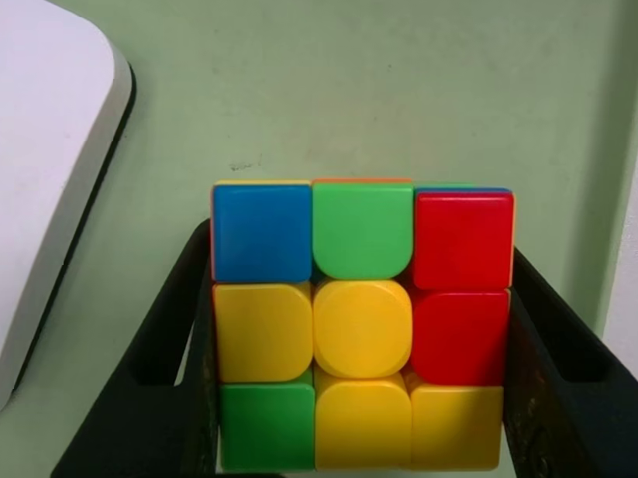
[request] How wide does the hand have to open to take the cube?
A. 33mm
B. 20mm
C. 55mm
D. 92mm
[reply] B
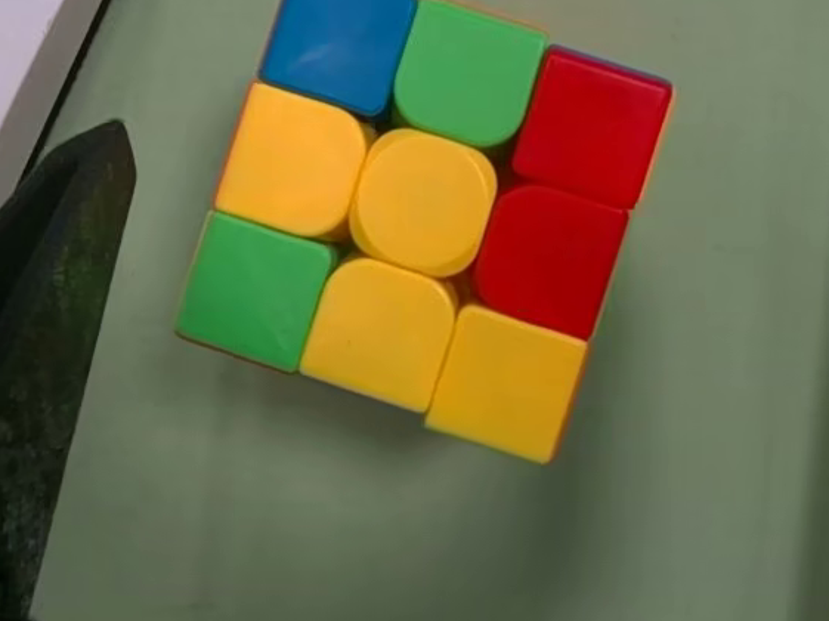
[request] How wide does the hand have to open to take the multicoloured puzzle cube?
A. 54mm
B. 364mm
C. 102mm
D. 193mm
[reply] A
